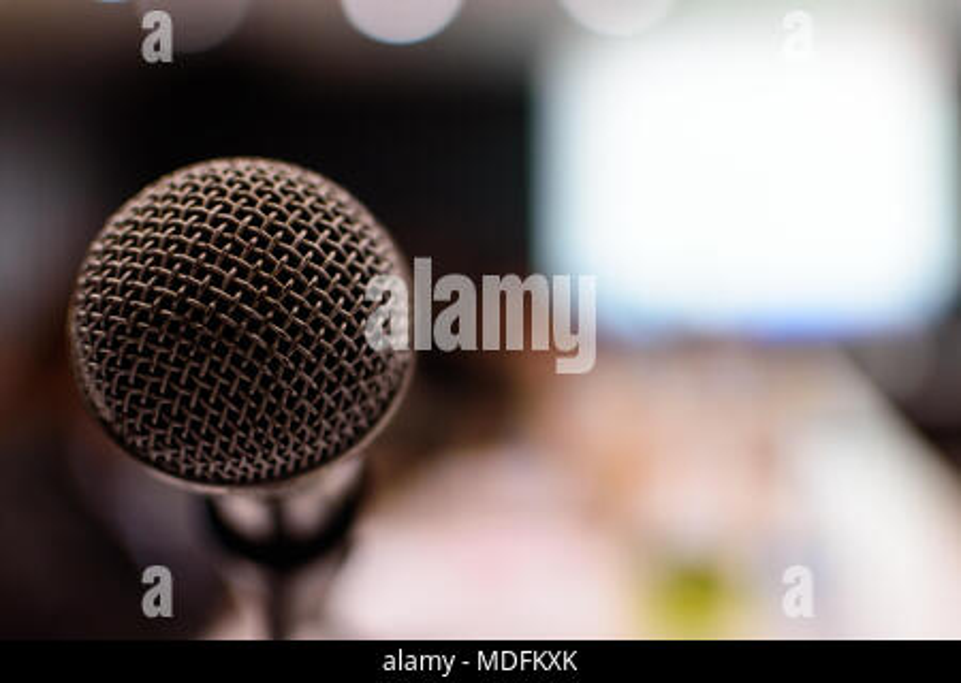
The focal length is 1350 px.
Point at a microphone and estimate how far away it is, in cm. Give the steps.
Pixel: (240, 338)
Opposite edges: (210, 163), (282, 568)
Apparent span = sqrt((282 - 210)^2 + (568 - 163)^2) = 411 px
Physical span: about 6.3 cm
Depth = focal length * physical span / apparent span = 1350 * 6.3 / 411 = 20.7 cm
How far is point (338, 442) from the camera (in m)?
0.213
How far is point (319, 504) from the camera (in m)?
0.228
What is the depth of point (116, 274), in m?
0.207
